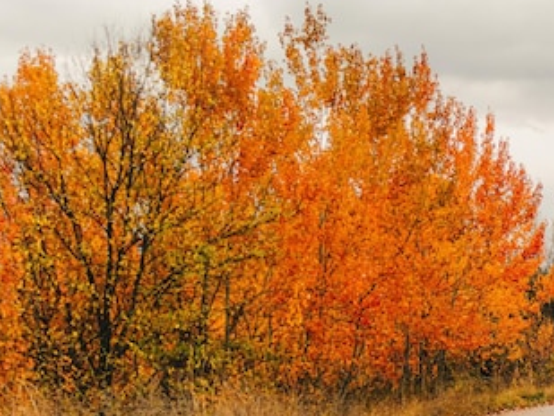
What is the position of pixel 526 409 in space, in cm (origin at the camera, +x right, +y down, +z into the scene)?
(722, 587, 2487)

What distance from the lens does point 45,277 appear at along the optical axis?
14.1m

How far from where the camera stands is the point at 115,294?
14409 mm

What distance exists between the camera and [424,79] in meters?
22.5

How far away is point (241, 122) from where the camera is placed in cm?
1768

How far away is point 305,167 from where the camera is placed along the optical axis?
18.0 meters

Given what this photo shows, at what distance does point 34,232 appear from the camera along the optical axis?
1370 cm

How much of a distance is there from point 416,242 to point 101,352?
915 centimetres

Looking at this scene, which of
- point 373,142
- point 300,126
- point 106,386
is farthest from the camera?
point 373,142

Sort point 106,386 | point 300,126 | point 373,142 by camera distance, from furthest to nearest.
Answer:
point 373,142 > point 300,126 > point 106,386

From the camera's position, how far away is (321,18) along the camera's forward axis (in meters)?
20.7

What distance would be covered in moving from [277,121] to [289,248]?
8.42 ft

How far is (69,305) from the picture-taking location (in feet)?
46.3

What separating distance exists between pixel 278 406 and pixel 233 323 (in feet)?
6.47

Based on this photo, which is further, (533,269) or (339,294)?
(533,269)

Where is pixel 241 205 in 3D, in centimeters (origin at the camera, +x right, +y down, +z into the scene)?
(-61, -4, 1558)

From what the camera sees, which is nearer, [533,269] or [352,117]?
[352,117]

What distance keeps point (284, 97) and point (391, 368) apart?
7485 mm

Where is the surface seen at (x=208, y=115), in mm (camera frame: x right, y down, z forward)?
(-1222, -1686, 16472)

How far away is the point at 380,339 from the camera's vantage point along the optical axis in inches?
779

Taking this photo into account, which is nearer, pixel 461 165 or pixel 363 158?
pixel 363 158

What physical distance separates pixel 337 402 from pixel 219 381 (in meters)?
3.77

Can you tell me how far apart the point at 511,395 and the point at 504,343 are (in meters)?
1.60
